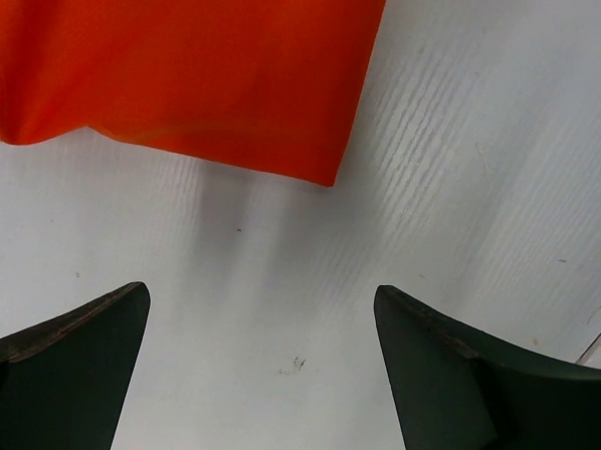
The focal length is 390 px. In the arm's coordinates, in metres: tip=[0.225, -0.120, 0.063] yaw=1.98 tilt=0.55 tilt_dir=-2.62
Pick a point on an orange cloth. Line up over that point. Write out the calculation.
Orange cloth: at (240, 82)
Spot straight below the gripper: (271, 248)
Gap right in the image ≈ -0.011 m
Gap up in the image ≈ 0.076 m
Image right, in the arm's axes = (cos(yaw), sin(yaw)) = (cos(1.98), sin(1.98)) = (-0.398, 0.917)
Image up, in the arm's axes = (-sin(yaw), cos(yaw)) = (-0.917, -0.398)
Move = gap right × image right + gap up × image up = -0.011 × (-0.398, 0.917) + 0.076 × (-0.917, -0.398) = (-0.065, -0.040) m
New position = tip + move = (0.225, -0.120) + (-0.065, -0.040) = (0.160, -0.160) m
Distance to move = √((-0.065)² + (-0.040)²) = 0.076 m
Already lined up (within 0.02 m)? 0.076 ≥ 0.02, so no
